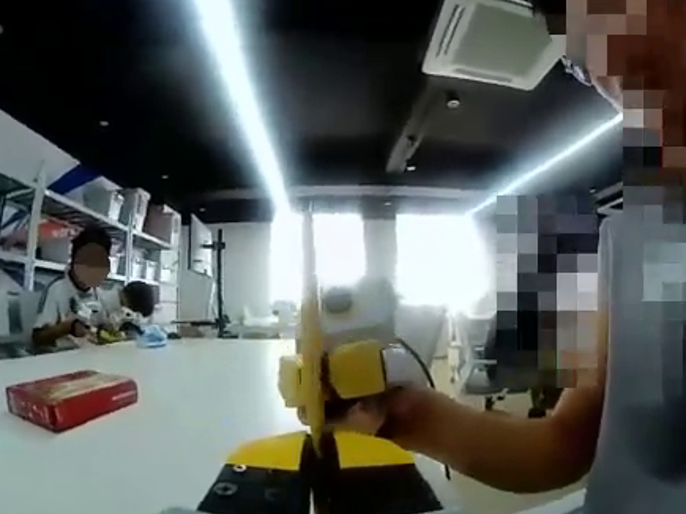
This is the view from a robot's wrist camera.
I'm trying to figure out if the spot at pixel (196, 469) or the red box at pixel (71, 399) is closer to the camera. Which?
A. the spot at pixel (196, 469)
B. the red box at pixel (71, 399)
A
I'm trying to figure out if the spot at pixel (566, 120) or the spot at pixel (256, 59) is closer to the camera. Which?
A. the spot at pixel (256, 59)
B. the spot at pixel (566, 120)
A
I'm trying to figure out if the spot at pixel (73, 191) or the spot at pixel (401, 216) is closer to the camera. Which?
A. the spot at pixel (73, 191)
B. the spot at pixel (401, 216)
A
